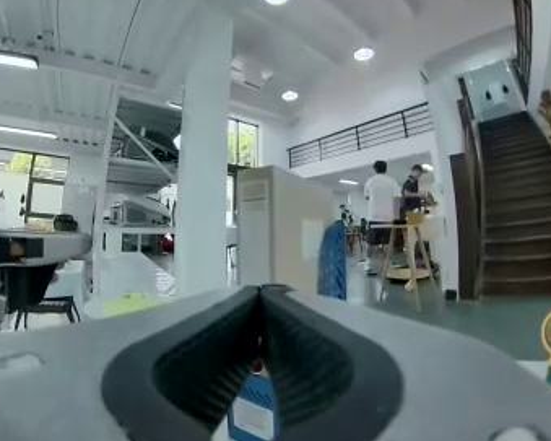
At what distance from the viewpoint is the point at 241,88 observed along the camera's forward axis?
6.431 m

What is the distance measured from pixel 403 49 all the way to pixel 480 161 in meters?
4.359

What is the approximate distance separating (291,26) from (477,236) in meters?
6.089

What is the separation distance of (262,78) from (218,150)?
593.5cm

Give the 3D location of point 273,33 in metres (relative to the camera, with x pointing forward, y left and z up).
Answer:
(4.989, -0.003, 4.627)

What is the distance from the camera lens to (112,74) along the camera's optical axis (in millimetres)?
2212

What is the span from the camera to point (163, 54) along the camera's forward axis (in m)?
2.139

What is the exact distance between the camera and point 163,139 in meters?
1.460

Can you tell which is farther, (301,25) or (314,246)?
(301,25)

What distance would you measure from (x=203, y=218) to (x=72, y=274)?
1.166m

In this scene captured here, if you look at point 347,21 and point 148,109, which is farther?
point 347,21

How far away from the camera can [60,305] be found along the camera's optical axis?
1.514 meters

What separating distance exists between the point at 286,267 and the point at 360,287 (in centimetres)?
296.7

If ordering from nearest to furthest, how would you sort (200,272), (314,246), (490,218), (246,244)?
1. (246,244)
2. (314,246)
3. (200,272)
4. (490,218)

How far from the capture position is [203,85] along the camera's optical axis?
1373 millimetres

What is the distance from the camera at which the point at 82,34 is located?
5.221 feet

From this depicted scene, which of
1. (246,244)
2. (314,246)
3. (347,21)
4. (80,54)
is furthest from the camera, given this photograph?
(347,21)

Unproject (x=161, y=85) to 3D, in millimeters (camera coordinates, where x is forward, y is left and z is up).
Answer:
(2376, 1332, 1520)

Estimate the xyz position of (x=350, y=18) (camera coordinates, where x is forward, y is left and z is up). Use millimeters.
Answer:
(4919, -2072, 5150)

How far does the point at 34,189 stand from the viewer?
4084 millimetres

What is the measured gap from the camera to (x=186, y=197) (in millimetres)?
1344

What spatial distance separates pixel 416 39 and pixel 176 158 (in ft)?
23.336

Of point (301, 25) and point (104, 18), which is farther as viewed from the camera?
point (301, 25)
